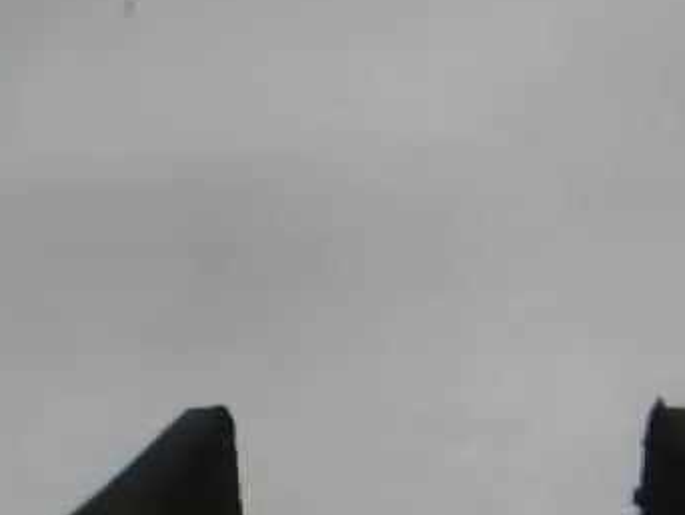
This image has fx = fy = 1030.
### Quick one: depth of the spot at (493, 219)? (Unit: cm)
Approximately 34 cm

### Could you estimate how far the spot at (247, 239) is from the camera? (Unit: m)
Approximately 0.35 m

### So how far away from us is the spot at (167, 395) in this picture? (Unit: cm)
Approximately 34 cm

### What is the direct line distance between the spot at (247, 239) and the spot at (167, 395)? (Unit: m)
Approximately 0.06 m

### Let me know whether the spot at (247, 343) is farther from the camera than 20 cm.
Yes

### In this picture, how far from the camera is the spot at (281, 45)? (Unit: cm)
Approximately 37 cm

